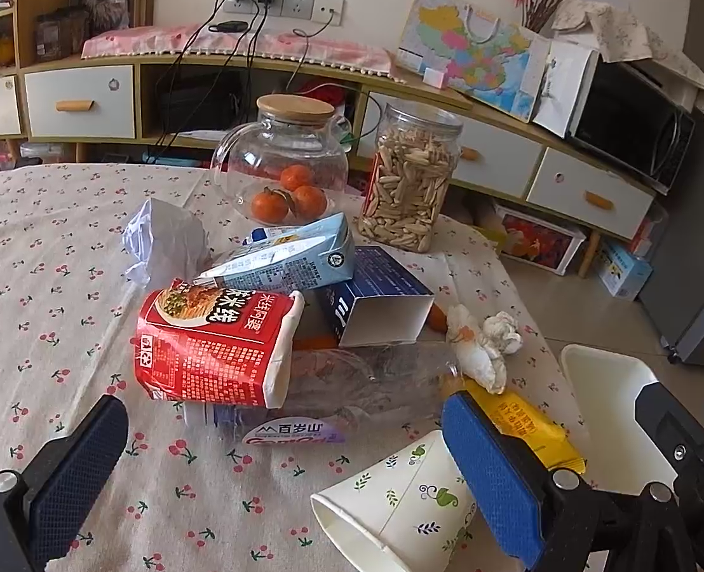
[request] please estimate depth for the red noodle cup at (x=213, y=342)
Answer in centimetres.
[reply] 18.1 cm
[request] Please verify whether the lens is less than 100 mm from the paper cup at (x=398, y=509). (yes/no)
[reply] no
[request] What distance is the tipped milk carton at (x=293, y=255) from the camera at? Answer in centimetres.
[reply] 26.2 cm
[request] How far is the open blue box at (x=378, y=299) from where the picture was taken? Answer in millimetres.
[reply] 257 mm
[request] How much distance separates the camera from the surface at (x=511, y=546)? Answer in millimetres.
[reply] 68 mm
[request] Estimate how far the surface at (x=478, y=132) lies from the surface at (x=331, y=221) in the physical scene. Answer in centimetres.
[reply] 76.2 cm
